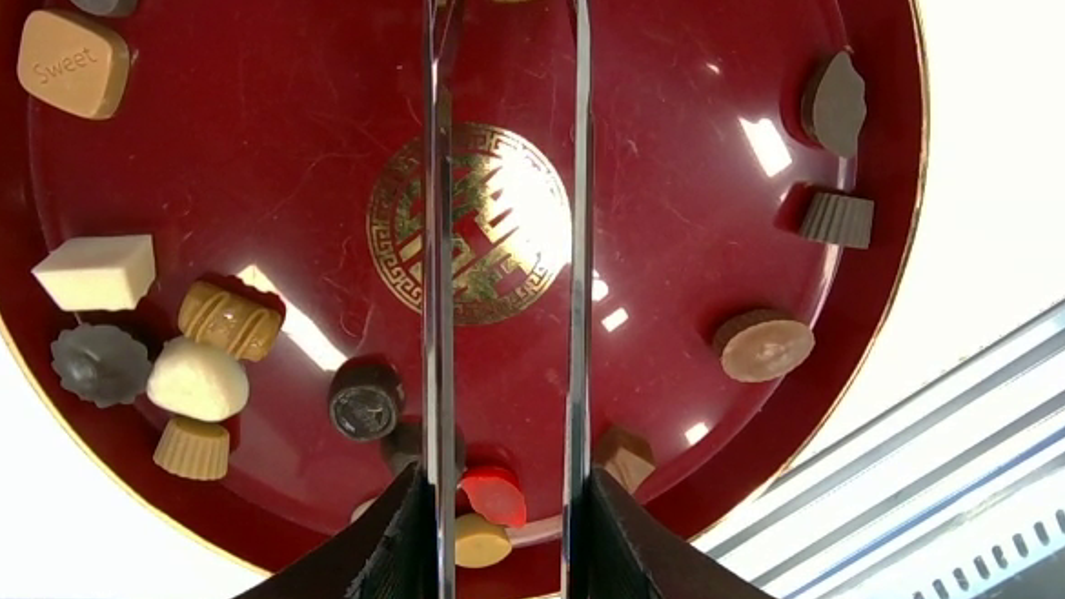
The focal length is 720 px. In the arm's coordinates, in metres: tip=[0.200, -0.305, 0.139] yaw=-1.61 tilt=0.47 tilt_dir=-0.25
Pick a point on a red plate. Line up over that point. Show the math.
Red plate: at (257, 148)
Spot straight below the gripper: (471, 309)
Offset right in the picture ~ -0.068 m
Offset up in the picture ~ 0.056 m
Picture right, in the arm's axes = (cos(yaw), sin(yaw)) = (cos(-1.61), sin(-1.61)) = (-0.039, -0.999)
Picture up, in the arm's axes = (-sin(yaw), cos(yaw)) = (0.999, -0.039)
Move = offset right * picture right + offset up * picture up = -0.068 * (-0.039, -0.999) + 0.056 * (0.999, -0.039) = (0.059, 0.066) m
Target = tip + move = (0.200, -0.305) + (0.059, 0.066) = (0.259, -0.239) m
Length of the move = sqrt(0.059**2 + 0.066**2) = 0.089 m
Lined up to begin with (within 0.02 m)? 0.089 >= 0.02, so no
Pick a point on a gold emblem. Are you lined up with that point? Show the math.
Gold emblem: at (512, 212)
Spot straight below the gripper: (471, 309)
Offset right in the picture ~ 0.015 m
Offset up in the picture ~ 0.036 m
Picture right, in the arm's axes = (cos(yaw), sin(yaw)) = (cos(-1.61), sin(-1.61)) = (-0.039, -0.999)
Picture up, in the arm's axes = (-sin(yaw), cos(yaw)) = (0.999, -0.039)
Move = offset right * picture right + offset up * picture up = 0.015 * (-0.039, -0.999) + 0.036 * (0.999, -0.039) = (0.035, -0.016) m
Target = tip + move = (0.200, -0.305) + (0.035, -0.016) = (0.235, -0.321) m
Length of the move = sqrt(0.035**2 + (-0.016)**2) = 0.038 m
Lined up (within 0.02 m)? 0.038 >= 0.02, so no
